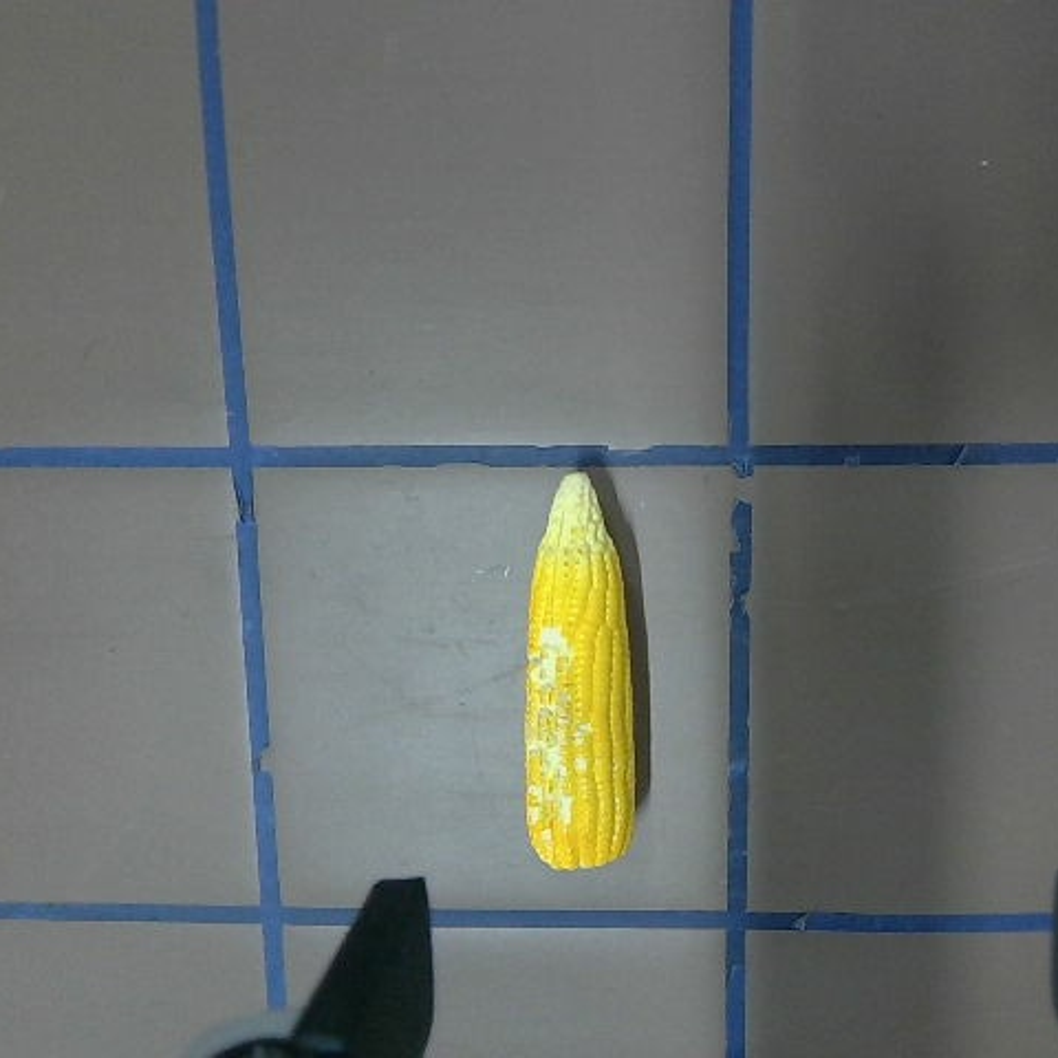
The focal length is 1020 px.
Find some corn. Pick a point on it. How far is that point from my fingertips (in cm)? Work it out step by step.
Where the fingertips would meet: pixel (733, 899), depth ~ 16.0 cm
Corn: pixel (576, 644), depth ~ 45.6 cm
Ahead = object depth - fingertip depth = 45.6 - 16.0 = 29.6 cm
Right of the fingertips ~ -4.7 cm
Down from the fingertips ~ -0.8 cm
Total distance = sqrt(ahead**2 + right**2 + down**2) = sqrt(29.6**2 + (-4.7)**2 + (-0.8)**2) = 30.0 cm
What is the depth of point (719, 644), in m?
0.50
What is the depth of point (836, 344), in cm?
47.1
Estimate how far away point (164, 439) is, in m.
0.49
